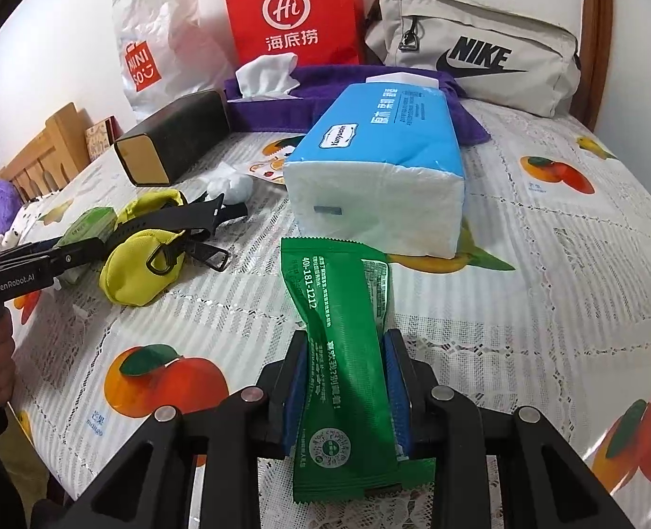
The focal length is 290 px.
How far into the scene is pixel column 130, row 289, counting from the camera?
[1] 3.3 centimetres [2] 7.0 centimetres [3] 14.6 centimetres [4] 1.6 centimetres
[3] 14.6 centimetres
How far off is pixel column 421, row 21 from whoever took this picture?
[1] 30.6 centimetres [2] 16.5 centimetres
[1] 30.6 centimetres
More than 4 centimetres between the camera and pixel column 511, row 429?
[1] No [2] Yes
[2] Yes
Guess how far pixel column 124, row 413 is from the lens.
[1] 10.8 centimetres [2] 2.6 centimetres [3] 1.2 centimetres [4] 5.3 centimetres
[1] 10.8 centimetres
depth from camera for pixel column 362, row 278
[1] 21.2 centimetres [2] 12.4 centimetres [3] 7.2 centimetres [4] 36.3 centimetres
[2] 12.4 centimetres
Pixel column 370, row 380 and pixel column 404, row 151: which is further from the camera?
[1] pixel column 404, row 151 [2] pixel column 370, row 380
[1] pixel column 404, row 151
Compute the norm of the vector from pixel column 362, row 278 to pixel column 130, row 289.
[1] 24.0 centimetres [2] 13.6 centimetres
[2] 13.6 centimetres
